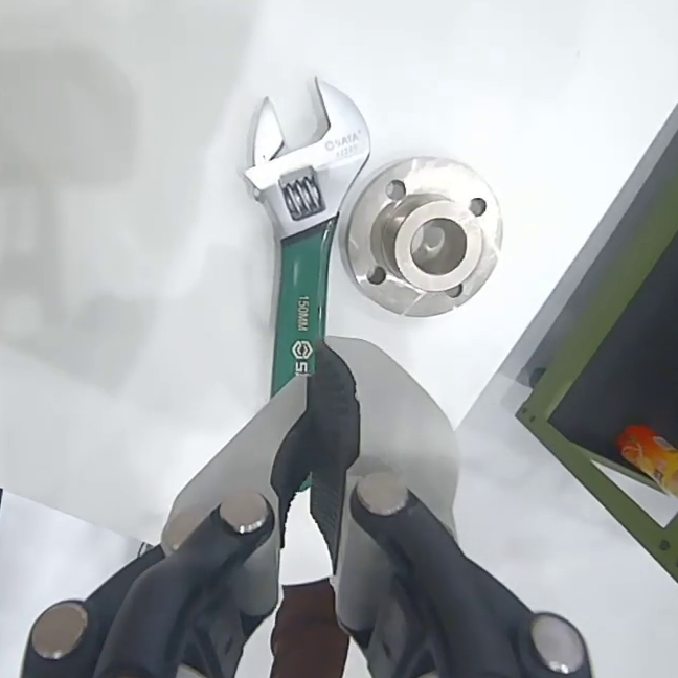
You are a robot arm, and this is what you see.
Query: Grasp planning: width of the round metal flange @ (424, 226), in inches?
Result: 2.2 inches.
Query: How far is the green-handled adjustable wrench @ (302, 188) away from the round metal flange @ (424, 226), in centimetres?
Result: 4.4 centimetres.
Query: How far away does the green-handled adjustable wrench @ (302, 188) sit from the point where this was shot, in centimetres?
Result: 17.1 centimetres.
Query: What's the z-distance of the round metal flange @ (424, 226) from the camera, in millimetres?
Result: 169 millimetres.
